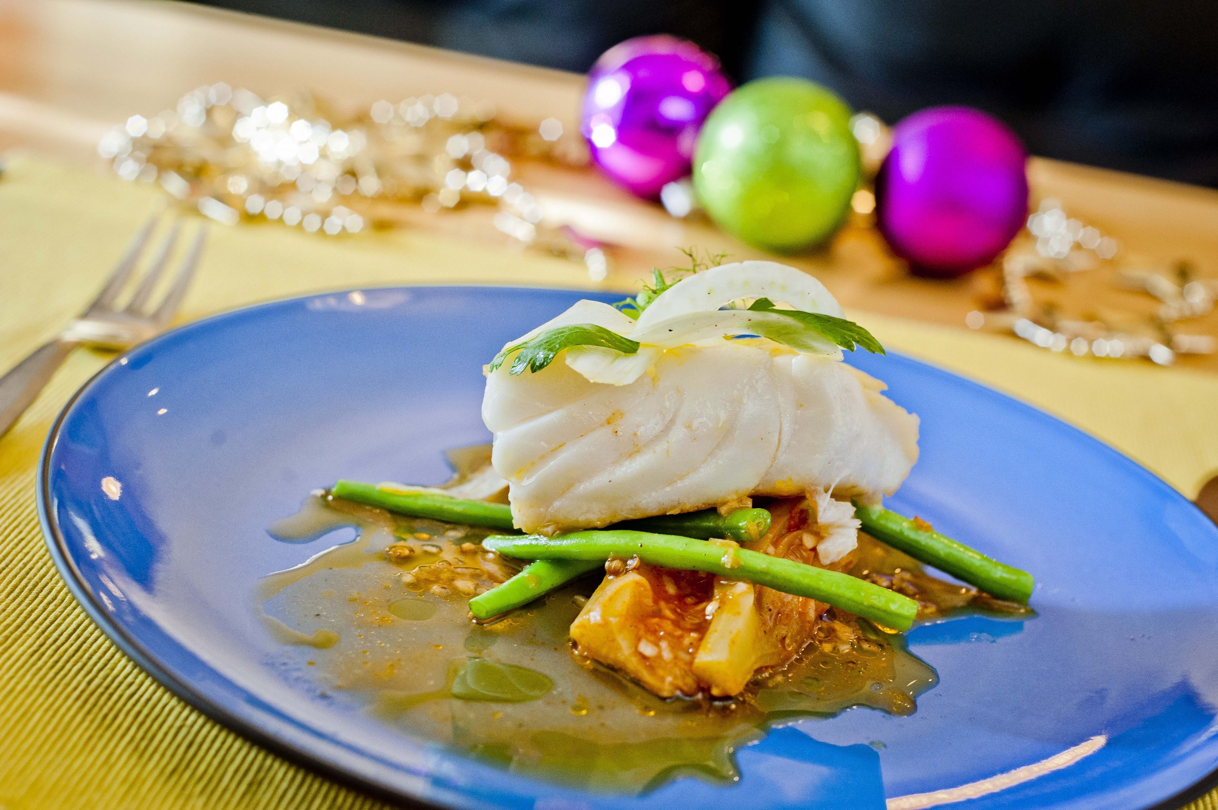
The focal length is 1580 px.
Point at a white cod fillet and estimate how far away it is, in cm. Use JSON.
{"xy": [691, 434], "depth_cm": 34.2}
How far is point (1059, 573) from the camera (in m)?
0.36
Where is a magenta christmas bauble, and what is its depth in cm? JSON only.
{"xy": [951, 190], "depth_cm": 54.4}
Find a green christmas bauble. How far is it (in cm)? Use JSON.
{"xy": [777, 163], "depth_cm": 53.4}
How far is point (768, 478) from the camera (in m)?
0.35
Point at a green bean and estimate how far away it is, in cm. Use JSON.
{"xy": [720, 565], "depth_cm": 32.3}
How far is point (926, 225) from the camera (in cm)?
54.9
